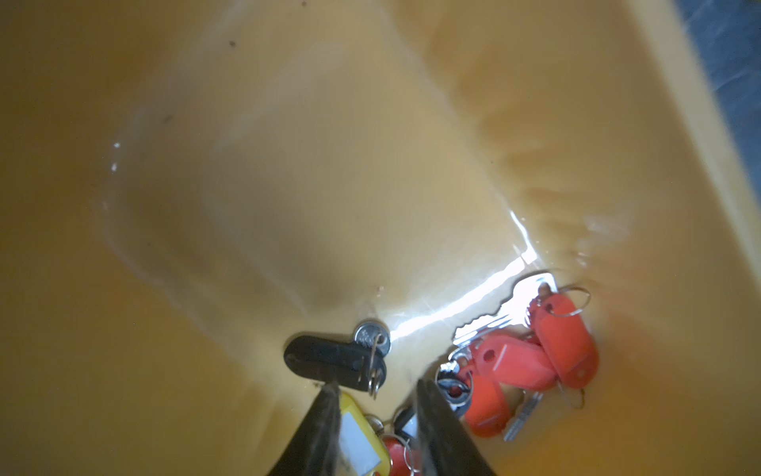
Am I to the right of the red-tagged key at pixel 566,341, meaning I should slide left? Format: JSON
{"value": false}
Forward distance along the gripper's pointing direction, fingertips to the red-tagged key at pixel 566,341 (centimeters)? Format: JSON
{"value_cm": 3.0}
